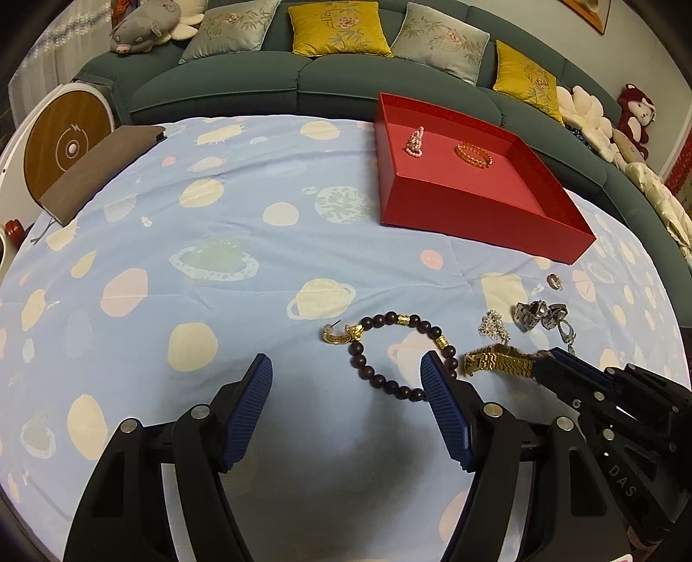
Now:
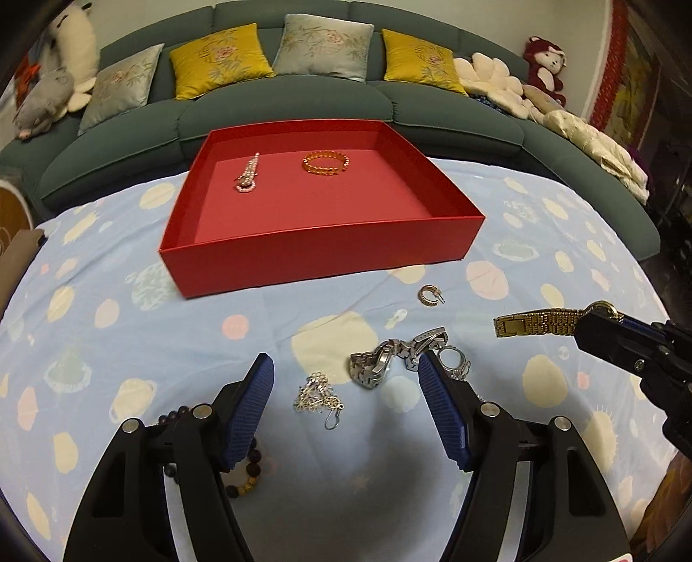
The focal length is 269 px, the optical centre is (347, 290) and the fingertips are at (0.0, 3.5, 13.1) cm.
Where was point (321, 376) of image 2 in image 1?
[496, 313]
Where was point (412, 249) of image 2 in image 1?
[545, 245]
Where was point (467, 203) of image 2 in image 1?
[583, 223]
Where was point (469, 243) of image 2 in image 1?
[579, 255]
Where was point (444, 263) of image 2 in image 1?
[560, 264]
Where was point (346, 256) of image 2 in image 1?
[505, 233]
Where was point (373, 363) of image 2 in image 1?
[533, 312]
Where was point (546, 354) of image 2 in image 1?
[613, 350]
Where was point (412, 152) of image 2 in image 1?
[542, 169]
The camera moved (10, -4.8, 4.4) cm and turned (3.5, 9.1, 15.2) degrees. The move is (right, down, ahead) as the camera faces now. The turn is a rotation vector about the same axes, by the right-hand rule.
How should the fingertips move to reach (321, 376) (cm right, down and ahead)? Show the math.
In image 1: (496, 313)
Lens distortion: too large to triangulate
Estimated depth ~ 15.1 cm
Right of the camera ~ -1.5 cm
Down from the camera ~ 5.0 cm
Offset = (right, down, depth) - fingertips = (-1.5, 5.0, 15.1) - (0.0, 3.5, 13.1) = (-1.5, 1.5, 2.0) cm
If I closed now, would that point be between the fingertips? no
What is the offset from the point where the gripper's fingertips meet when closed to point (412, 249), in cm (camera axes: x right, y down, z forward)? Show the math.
In image 1: (545, 245)
Lens distortion: too large to triangulate
Estimated depth ~ 19.7 cm
Right of the camera ~ 4.9 cm
Down from the camera ~ -3.1 cm
Offset = (right, down, depth) - fingertips = (4.9, -3.1, 19.7) - (0.0, 3.5, 13.1) = (4.9, -6.6, 6.6) cm
If I closed now, would that point be between the fingertips? no
